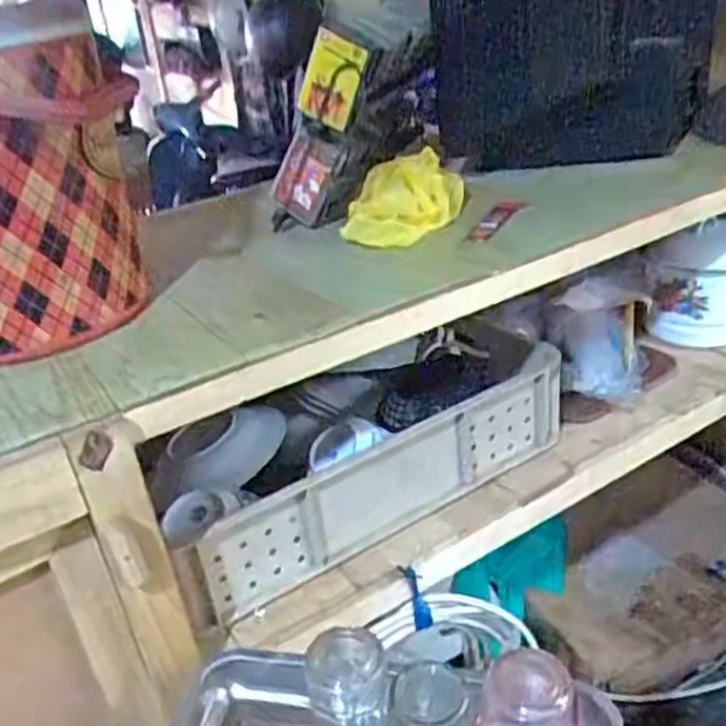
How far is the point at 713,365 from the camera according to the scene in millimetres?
1265

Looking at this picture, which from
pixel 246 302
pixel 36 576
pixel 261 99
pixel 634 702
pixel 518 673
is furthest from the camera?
pixel 261 99

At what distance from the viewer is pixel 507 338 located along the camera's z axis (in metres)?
1.13

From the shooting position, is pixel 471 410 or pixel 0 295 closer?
pixel 0 295

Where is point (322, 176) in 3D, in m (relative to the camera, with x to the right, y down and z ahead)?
(-0.051, -0.234, 0.965)

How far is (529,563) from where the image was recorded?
4.943 feet

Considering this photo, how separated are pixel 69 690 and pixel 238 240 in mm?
583

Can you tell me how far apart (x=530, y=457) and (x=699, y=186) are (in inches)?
22.54

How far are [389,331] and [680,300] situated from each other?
693 millimetres

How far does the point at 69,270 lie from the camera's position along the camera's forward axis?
0.74m

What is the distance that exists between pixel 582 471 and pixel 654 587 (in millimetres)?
504

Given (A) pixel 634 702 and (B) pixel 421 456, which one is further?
(A) pixel 634 702

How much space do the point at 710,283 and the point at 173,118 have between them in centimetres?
205.1

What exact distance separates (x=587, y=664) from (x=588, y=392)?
1.663 feet

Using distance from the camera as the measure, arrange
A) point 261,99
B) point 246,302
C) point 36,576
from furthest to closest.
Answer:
point 261,99, point 246,302, point 36,576

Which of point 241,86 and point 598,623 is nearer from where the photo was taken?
point 598,623

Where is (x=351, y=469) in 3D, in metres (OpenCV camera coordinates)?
(-0.013, 0.124, 0.893)

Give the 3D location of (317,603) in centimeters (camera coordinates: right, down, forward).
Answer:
(-5.2, 27.4, 87.8)

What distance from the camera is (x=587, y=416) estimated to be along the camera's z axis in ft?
3.69

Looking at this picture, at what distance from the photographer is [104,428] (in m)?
0.65

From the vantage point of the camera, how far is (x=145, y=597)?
2.384 feet

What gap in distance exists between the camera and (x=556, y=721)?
0.59m

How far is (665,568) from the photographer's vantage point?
58.41 inches
